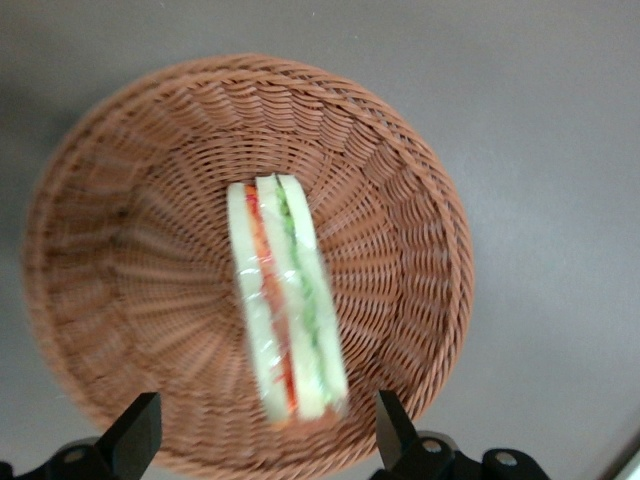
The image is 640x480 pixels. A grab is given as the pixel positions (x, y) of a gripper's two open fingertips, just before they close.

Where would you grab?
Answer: [[227, 303], [343, 272]]

